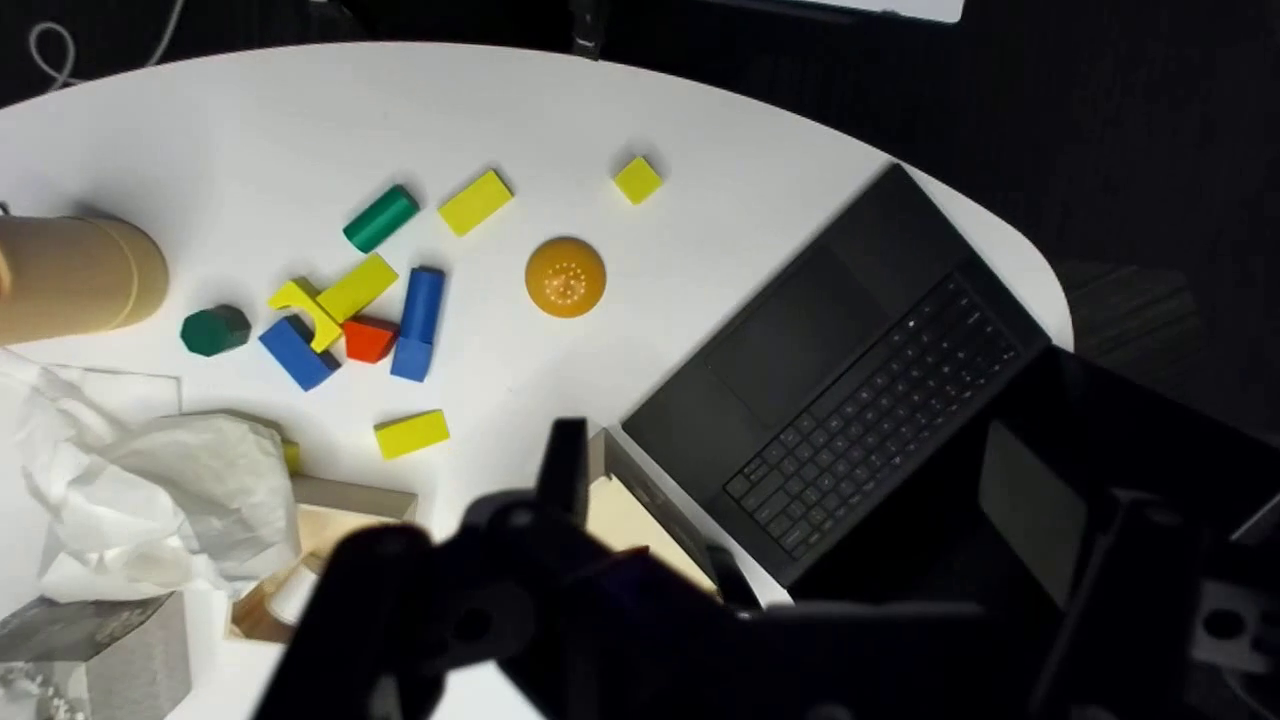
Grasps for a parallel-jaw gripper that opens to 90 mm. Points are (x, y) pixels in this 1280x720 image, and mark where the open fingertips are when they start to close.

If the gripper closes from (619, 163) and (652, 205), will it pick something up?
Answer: Yes

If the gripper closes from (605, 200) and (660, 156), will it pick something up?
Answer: Yes

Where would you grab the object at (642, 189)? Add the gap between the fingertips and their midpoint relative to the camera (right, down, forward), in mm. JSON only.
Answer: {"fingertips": [[614, 203], [660, 163]], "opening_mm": 52, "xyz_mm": [-7, -156, 640]}

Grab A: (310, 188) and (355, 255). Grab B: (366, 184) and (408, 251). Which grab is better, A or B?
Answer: B

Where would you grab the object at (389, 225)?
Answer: [[366, 198], [403, 242]]

